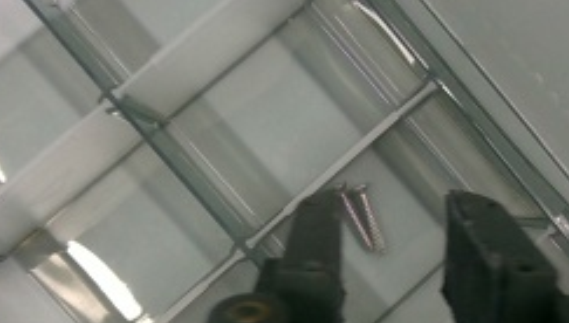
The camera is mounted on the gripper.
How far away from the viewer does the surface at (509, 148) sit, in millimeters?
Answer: Somewhere near 160 mm.
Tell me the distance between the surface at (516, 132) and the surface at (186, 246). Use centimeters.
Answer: Approximately 11.3 cm.
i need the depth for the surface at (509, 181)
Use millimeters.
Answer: 160 mm from the camera.
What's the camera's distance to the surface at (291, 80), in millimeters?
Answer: About 167 mm.
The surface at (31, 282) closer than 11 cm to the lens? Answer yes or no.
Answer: No
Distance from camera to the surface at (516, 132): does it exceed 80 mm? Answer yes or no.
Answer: Yes
